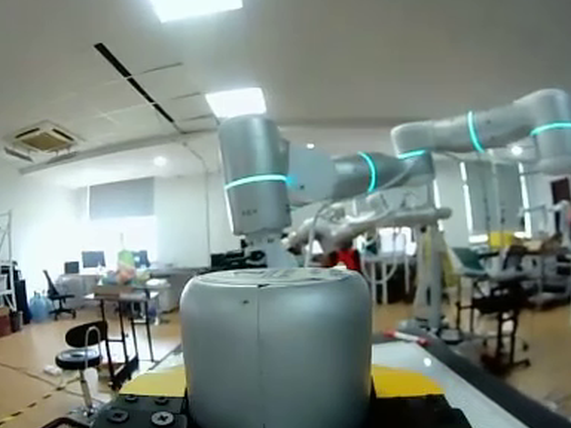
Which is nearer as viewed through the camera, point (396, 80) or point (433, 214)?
point (433, 214)

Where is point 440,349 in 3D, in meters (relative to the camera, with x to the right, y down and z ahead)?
(0.348, 0.299, 0.594)

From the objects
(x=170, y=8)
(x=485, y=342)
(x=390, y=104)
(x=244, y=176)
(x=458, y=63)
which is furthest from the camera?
(x=390, y=104)

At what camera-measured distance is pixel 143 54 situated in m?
2.185

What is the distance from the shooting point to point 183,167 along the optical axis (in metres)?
4.956

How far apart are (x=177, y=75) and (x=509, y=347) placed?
12.440 feet

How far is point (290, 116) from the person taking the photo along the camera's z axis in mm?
3901

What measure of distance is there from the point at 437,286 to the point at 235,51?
8.137 ft

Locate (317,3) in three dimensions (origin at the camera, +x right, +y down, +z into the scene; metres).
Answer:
(0.221, -1.488, 1.854)

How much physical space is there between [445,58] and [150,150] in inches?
156.49

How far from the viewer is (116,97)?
2779mm

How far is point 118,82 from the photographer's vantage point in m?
2.510

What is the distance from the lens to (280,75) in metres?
2.867

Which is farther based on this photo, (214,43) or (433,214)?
(214,43)

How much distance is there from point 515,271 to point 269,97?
2925mm

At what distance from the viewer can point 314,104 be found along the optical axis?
11.724 ft

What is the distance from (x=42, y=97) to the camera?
2303 mm

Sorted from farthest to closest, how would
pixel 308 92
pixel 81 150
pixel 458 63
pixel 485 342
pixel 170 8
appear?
pixel 81 150 → pixel 308 92 → pixel 458 63 → pixel 485 342 → pixel 170 8

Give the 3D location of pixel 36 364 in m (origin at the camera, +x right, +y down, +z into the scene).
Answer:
(-2.388, 1.390, 2.034)

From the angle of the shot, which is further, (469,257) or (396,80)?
(396,80)

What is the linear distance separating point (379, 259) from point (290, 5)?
141.21 inches

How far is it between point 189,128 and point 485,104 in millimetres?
3932

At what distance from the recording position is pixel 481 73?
2.614 metres
